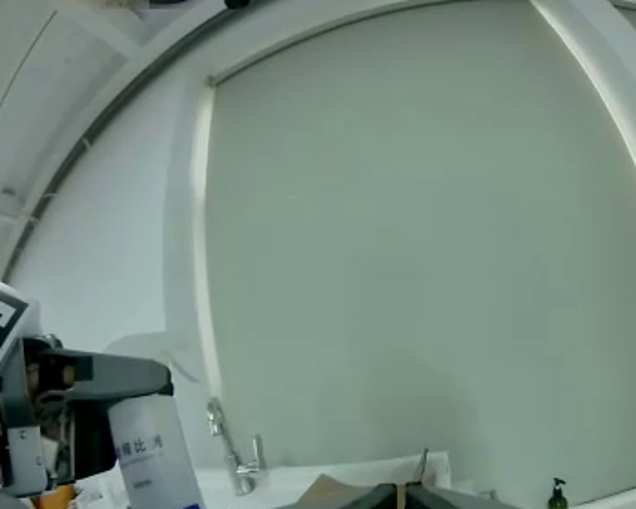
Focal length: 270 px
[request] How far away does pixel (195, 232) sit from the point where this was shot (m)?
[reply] The camera is 1.136 metres from pixel (195, 232).
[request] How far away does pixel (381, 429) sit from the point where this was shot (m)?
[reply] The camera is 0.656 metres from pixel (381, 429).
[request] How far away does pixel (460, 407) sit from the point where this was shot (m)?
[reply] The camera is 0.582 metres from pixel (460, 407).
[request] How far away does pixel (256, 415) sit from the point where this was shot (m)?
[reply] The camera is 0.846 metres from pixel (256, 415).
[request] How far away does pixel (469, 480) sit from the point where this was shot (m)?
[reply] The camera is 0.503 metres from pixel (469, 480).
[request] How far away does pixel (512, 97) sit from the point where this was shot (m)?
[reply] The camera is 0.773 metres from pixel (512, 97).
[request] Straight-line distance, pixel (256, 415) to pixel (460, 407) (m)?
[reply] Around 0.669 metres, point to point.
